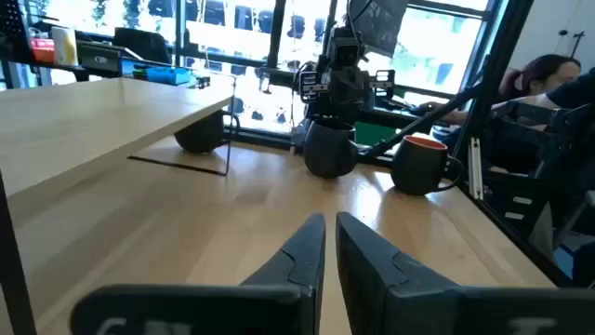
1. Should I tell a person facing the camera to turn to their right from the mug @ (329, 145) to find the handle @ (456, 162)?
no
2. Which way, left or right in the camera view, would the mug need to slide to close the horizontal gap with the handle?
right
